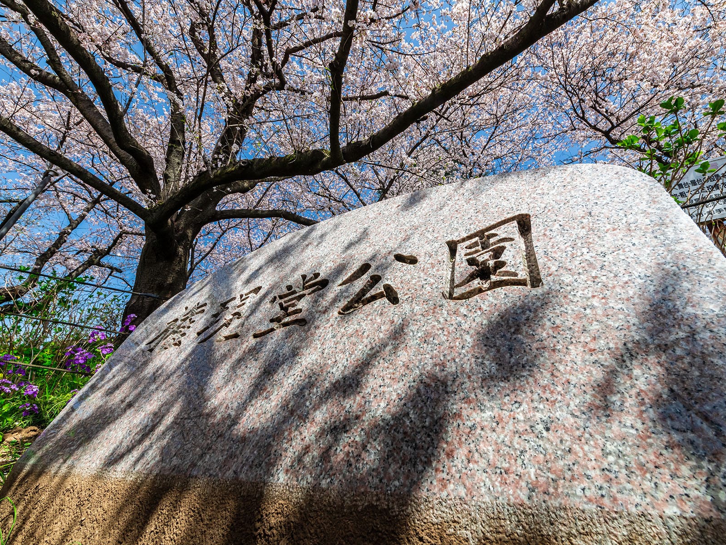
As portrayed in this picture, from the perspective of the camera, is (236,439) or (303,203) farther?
(303,203)

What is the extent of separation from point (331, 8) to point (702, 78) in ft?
26.1

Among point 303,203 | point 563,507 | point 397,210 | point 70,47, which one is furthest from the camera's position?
point 303,203

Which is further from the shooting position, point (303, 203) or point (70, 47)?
point (303, 203)

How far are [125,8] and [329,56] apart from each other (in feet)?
9.87

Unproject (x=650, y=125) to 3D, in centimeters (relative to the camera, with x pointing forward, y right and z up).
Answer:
(258, 228, 116)

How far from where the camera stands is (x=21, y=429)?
12.8 feet

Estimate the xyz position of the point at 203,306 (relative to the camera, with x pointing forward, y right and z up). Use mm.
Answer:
(3196, -1473, -316)

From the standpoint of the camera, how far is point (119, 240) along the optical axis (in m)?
10.2

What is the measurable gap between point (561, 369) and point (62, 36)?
542 centimetres

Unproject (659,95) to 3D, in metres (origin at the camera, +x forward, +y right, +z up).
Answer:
(6.62, 6.02, 3.58)

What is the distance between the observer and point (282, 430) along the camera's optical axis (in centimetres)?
137

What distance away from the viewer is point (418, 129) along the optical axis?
8.16m

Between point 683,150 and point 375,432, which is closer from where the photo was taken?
point 375,432

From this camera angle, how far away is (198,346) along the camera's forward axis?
8.22ft

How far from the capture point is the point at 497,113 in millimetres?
8559

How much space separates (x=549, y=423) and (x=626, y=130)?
909 cm

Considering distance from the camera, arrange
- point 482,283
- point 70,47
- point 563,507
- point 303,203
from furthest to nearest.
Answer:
1. point 303,203
2. point 70,47
3. point 482,283
4. point 563,507

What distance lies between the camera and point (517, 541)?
773 mm

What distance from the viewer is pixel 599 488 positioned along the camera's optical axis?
2.46ft

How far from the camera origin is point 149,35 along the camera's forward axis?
17.3 feet

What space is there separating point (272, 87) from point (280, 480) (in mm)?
5952

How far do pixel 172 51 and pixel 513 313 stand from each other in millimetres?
7153
